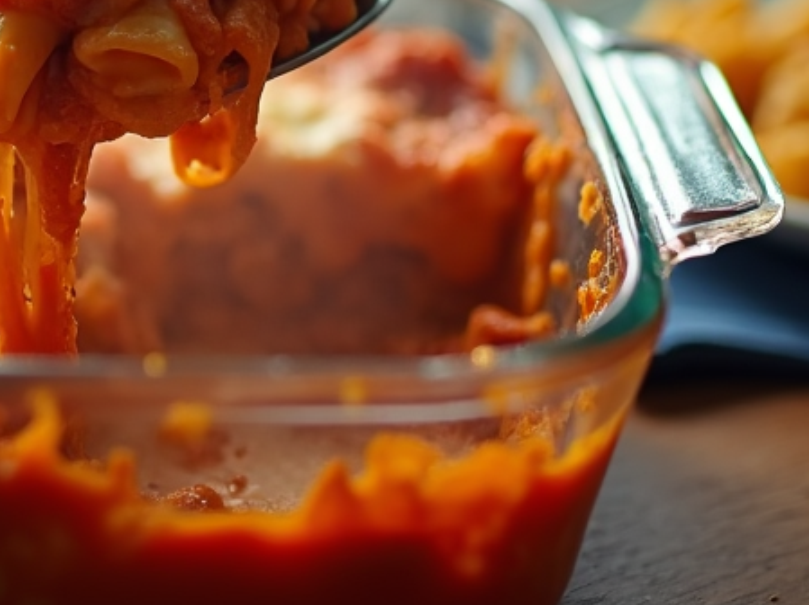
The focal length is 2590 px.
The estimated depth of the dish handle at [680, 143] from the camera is 33.2 cm.
